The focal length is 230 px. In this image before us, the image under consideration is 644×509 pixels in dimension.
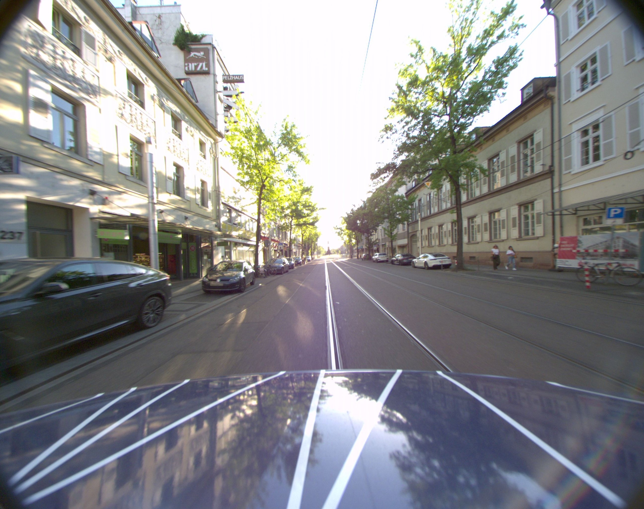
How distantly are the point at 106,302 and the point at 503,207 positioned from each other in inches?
908

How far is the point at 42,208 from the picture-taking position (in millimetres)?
7599

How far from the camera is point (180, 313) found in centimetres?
723

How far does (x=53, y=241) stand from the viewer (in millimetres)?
8495

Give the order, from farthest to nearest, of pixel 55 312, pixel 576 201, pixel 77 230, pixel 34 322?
pixel 576 201 > pixel 77 230 > pixel 55 312 > pixel 34 322

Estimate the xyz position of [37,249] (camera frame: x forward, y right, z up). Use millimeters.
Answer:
(8479, -10697, 287)

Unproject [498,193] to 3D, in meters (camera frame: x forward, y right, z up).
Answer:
(18.15, 14.06, 5.09)

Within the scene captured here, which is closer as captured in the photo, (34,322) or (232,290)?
(34,322)

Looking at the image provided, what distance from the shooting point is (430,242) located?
100 ft

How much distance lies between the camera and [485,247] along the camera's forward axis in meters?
19.8

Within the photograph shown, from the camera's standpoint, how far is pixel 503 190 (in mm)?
17516

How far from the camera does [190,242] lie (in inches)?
723

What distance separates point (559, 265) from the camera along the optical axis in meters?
13.0

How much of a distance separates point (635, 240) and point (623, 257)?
789 millimetres

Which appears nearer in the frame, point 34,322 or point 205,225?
point 34,322

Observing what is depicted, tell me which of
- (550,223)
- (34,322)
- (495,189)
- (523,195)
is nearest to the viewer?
(34,322)

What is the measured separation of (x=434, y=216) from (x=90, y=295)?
31250 millimetres

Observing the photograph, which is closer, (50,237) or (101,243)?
(50,237)

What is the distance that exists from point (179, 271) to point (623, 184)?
78.7ft

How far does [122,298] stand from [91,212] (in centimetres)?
664

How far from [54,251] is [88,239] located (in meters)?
1.41

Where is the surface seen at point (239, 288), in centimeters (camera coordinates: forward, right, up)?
(1021, -377, -140)

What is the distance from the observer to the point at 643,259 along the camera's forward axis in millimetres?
9569
